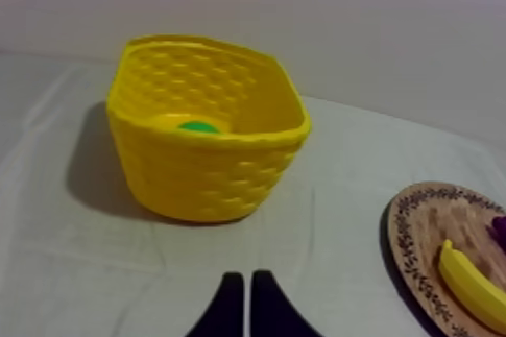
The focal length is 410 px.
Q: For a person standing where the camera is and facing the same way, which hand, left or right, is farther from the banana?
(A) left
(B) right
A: (A)
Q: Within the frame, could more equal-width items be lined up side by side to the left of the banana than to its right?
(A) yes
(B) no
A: (A)
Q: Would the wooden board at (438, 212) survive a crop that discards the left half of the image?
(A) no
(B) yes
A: (B)
